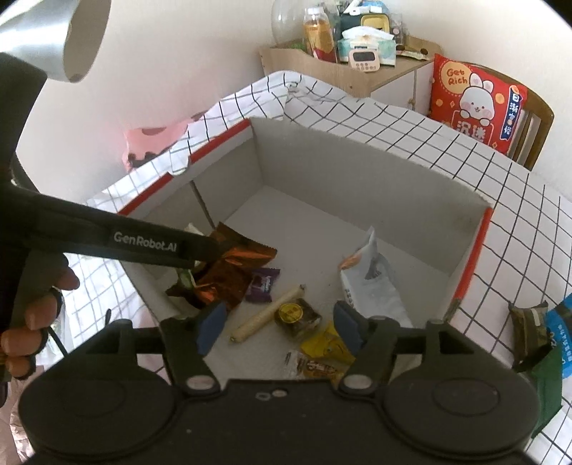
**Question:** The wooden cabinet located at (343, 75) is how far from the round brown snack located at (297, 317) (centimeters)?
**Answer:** 53.0

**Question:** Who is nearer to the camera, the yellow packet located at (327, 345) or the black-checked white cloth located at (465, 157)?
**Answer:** yellow packet

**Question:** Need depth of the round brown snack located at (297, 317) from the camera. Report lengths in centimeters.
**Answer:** 22.0

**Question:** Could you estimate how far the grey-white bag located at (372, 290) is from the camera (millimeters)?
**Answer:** 208

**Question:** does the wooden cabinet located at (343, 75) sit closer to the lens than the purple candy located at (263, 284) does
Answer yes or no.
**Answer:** no

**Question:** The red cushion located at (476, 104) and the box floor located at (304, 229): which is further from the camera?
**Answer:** red cushion

